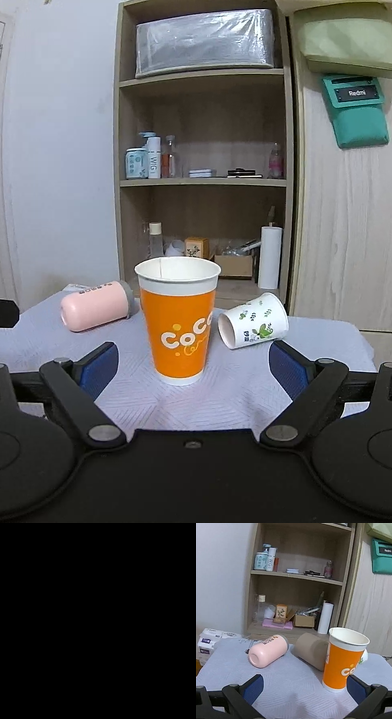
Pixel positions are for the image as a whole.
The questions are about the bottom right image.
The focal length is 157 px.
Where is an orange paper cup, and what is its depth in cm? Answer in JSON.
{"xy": [343, 662], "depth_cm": 30.4}
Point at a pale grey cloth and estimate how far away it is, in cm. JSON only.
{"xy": [293, 687], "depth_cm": 34.1}
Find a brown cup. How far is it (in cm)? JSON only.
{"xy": [312, 653], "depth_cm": 40.5}
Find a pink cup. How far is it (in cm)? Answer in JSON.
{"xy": [268, 653], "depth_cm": 37.6}
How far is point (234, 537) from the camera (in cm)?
85.2
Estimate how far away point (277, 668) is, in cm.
39.6
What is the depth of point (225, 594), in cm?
102.2
